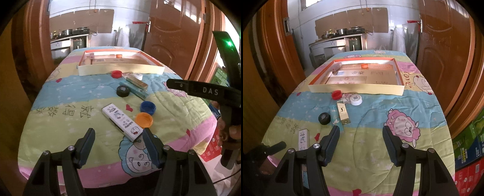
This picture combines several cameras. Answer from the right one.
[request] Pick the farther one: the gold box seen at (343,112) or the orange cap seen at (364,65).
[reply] The orange cap
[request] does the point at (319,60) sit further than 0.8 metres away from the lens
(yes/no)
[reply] Yes
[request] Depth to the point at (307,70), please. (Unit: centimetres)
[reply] Roughly 230.3 centimetres
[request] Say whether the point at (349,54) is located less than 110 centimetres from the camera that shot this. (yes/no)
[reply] Yes
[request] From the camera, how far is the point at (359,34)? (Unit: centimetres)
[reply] Roughly 130.6 centimetres
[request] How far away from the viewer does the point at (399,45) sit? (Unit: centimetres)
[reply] Roughly 116.5 centimetres
